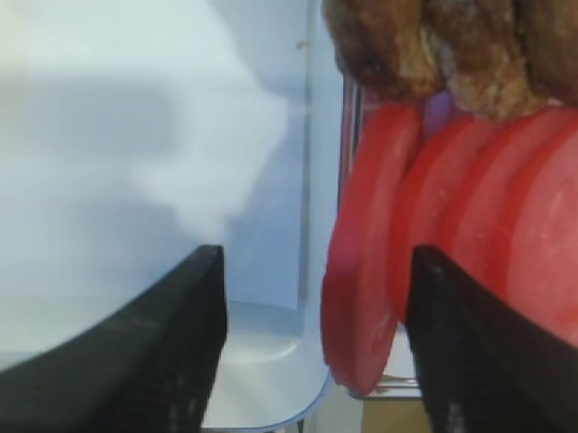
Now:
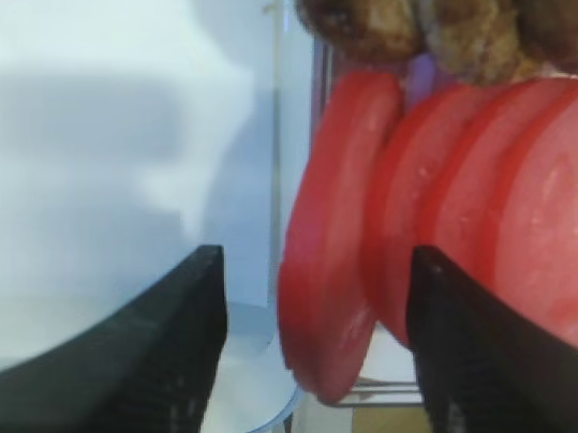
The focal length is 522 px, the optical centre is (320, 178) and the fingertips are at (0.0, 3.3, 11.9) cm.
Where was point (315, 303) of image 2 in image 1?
[353, 307]
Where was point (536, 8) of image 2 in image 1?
[542, 55]
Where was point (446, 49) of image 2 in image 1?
[464, 92]
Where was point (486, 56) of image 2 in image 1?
[499, 98]
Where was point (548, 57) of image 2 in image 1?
[553, 94]
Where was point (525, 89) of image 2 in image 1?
[534, 120]
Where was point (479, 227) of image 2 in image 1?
[493, 241]
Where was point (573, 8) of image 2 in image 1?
[574, 58]
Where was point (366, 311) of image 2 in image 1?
[390, 314]
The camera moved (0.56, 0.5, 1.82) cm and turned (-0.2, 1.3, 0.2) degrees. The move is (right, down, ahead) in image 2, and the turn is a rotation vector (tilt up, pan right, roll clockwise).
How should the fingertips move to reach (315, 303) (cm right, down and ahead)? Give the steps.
In image 1: (353, 307)
Lens distortion: small
With the camera's turn undone = (353, 307) rotated by (0.2, -1.3, -0.2) degrees = (342, 305)
Parallax in x = 342 − 315 = 27 px
Pixels from centre = 342 − 320 = 22 px
Depth = (focal length × move right − pixels from centre × move ahead) / parallax = (522 × 0.56 − 22 × 1.82) / 27 = (292.32 − 40.04) / 27 = 252.28 / 27 = 9.3 cm
Right of the camera = (x − centre x) × depth / focal length = (315 − 320) × 9.3 / 522 = -0.1 cm
Down from the camera = (y − centre y) × depth / focal length = (303 − 178) × 9.3 / 522 = 2.2 cm
From the fingertips = (right, down, depth) − fingertips = (-0.1, 2.2, 9.3) − (0.0, 3.3, 11.9) = (-0.1, -1.1, -2.6) cm
Is that point where the fingertips would close? no
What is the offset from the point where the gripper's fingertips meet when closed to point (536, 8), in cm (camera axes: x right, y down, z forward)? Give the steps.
In image 1: (542, 55)
Lens distortion: small
With the camera's turn undone = (542, 55) rotated by (0.2, -1.3, -0.2) degrees = (528, 53)
Parallax in y = 53 − 8 = 45 px
Pixels from centre = 53 − 178 = -125 px
Depth = (focal length × move down − pixels from centre × move ahead) / parallax = (522 × 0.5 − (-125) × 1.82) / 45 = (261 − (-227.5)) / 45 = 488.5 / 45 = 10.9 cm
Right of the camera = (x − centre x) × depth / focal length = (536 − 320) × 10.9 / 522 = 4.5 cm
Down from the camera = (y − centre y) × depth / focal length = (8 − 178) × 10.9 / 522 = -3.5 cm
From the fingertips = (right, down, depth) − fingertips = (4.5, -3.5, 10.9) − (0.0, 3.3, 11.9) = (4.5, -6.8, -1.0) cm
Is that point where the fingertips would close? no
